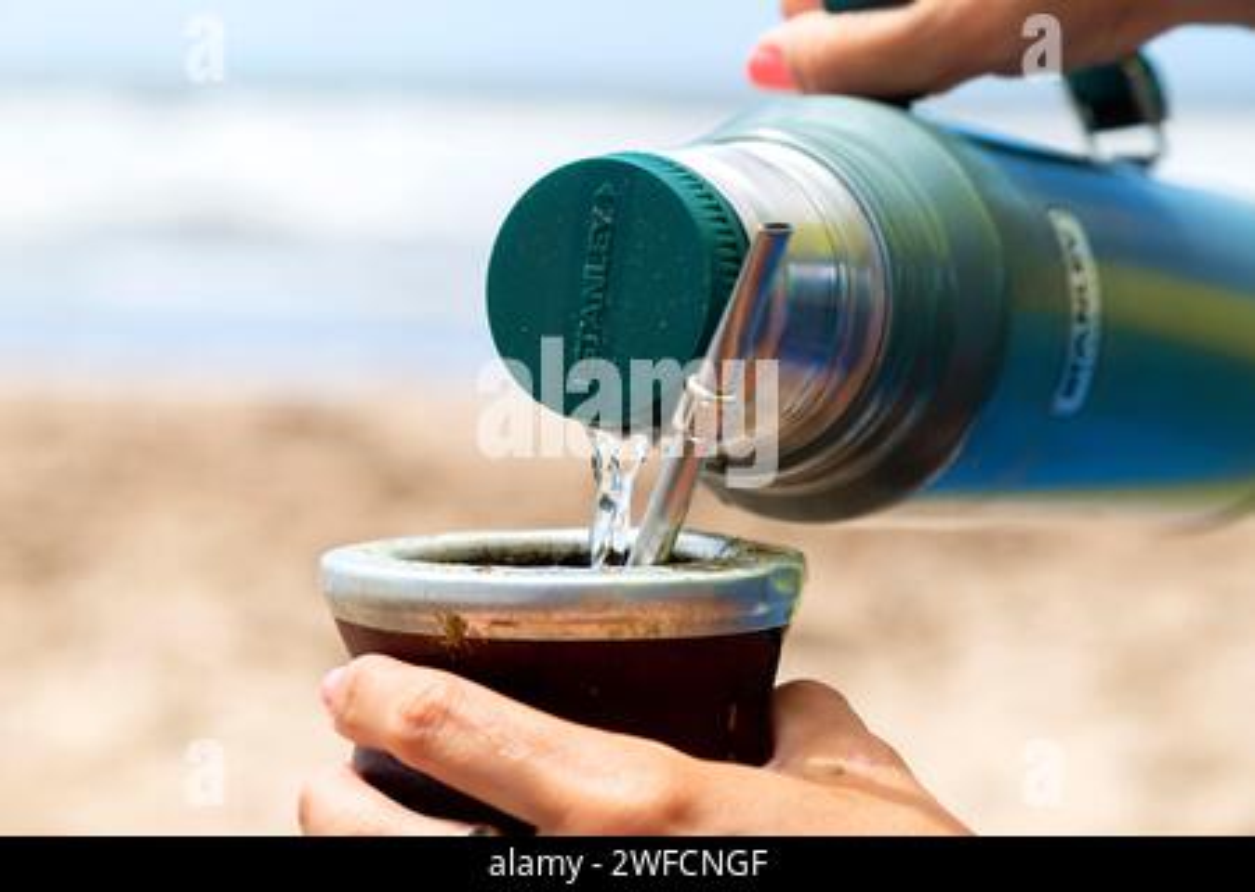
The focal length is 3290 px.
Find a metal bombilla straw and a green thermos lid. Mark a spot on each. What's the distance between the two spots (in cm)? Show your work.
Metal bombilla straw: pixel (709, 397), depth ≈ 64.4 cm
Green thermos lid: pixel (612, 280), depth ≈ 66.3 cm
Offset across the image ≈ 3.1 cm
Depth offset = 66.3 - 64.4 = 1.9 cm
Total distance = sqrt(offset across the image^2 + depth offset^2) = sqrt(3.1^2 + 1.9^2) = 3.6 cm
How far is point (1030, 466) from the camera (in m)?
0.796
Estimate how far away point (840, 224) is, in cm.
70.8
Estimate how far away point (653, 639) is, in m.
0.627
